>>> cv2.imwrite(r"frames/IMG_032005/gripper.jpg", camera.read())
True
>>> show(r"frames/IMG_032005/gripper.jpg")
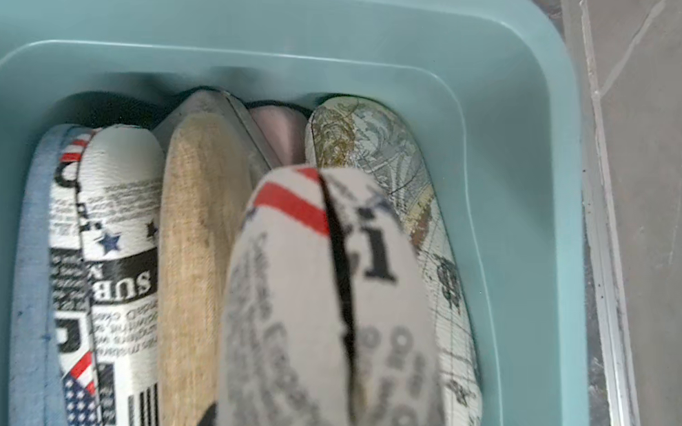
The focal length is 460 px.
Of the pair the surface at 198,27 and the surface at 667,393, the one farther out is the surface at 667,393.
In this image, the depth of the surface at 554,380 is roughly one hundred seventy millimetres.
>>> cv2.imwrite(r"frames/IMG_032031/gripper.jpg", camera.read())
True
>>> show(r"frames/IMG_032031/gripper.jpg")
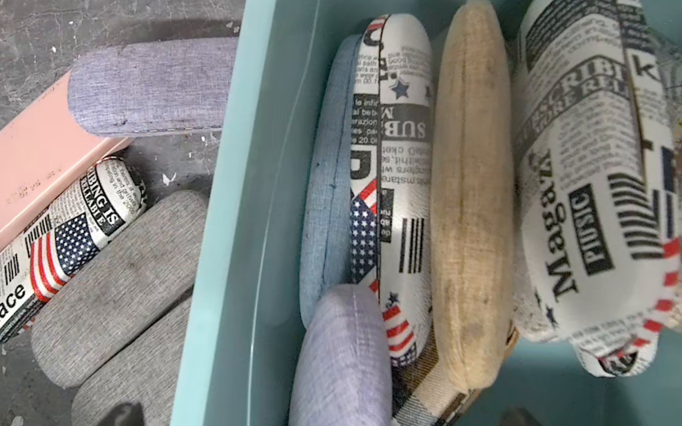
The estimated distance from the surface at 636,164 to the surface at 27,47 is four hundred sixty-two millimetres.
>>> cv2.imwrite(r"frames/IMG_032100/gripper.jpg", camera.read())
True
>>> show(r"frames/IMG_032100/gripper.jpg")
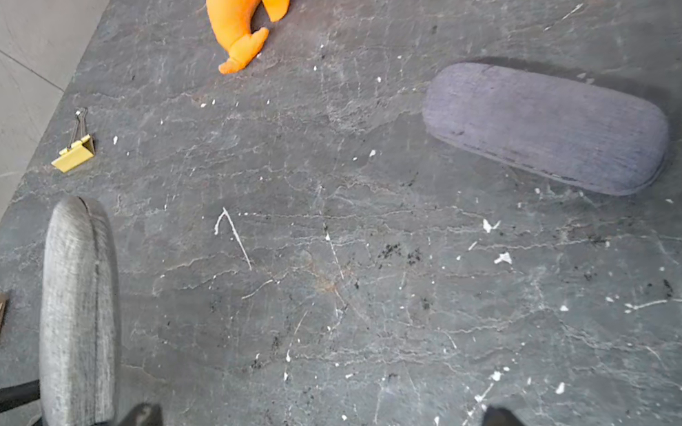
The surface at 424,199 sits three hundred sixty-nine millimetres from the camera.
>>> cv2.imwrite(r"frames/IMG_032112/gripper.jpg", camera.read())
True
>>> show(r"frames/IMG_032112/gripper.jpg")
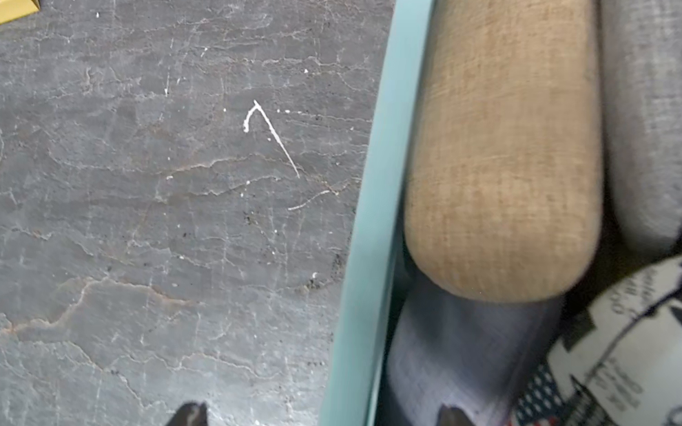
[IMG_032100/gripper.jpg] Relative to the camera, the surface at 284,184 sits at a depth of four hundred twenty-eight millimetres.
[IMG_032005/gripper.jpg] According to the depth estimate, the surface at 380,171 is two hundred thirteen millimetres from the camera.
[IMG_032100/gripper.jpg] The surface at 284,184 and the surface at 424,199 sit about one hundred thirty-three millimetres from each other.
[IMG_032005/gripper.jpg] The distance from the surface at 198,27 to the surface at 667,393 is four hundred sixty-six millimetres.
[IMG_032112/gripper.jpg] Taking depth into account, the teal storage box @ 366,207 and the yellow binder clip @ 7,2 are four hundred fifteen millimetres apart.
